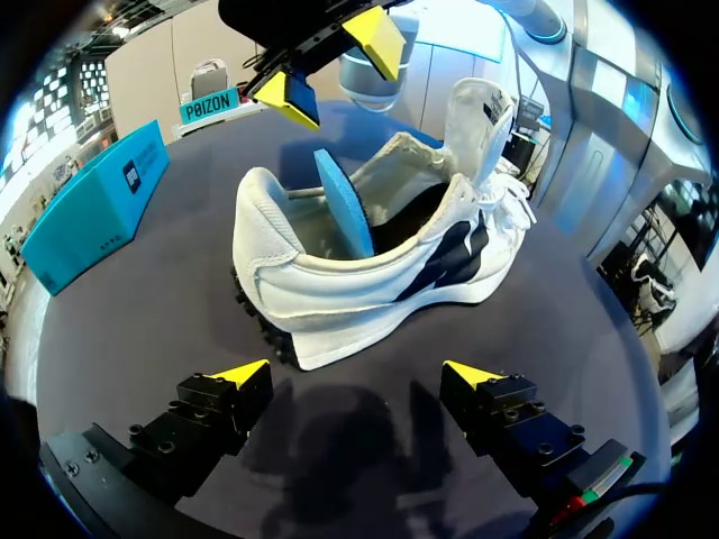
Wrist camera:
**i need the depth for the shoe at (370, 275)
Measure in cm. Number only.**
11.2

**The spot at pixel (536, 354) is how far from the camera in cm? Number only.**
16.2

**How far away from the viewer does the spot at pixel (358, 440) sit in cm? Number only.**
12.7

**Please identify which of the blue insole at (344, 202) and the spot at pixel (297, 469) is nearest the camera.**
blue insole at (344, 202)

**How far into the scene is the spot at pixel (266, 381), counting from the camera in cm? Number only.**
10.4

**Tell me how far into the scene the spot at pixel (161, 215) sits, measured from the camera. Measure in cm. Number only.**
27.8

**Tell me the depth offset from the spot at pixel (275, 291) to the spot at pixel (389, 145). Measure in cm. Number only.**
3.1

